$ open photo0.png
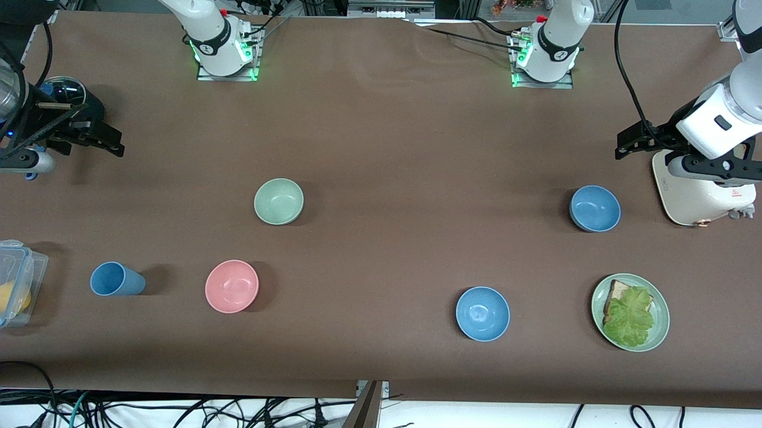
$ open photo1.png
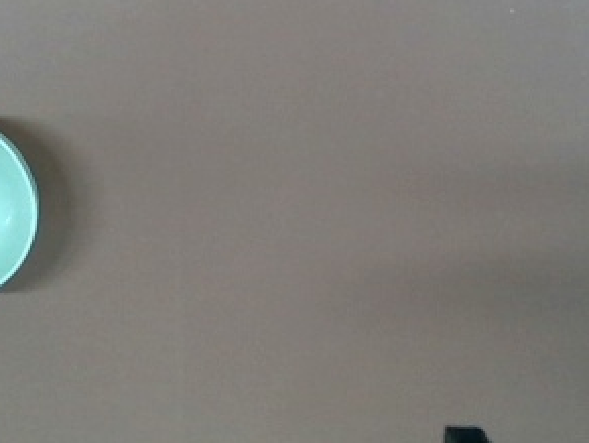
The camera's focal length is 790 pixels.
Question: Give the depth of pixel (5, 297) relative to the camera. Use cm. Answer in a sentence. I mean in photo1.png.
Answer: I'd estimate 60.6 centimetres.

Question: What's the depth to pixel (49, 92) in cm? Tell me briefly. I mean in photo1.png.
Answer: Maybe 56.4 centimetres.

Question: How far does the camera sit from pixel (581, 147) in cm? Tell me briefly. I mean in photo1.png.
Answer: About 58.8 centimetres.

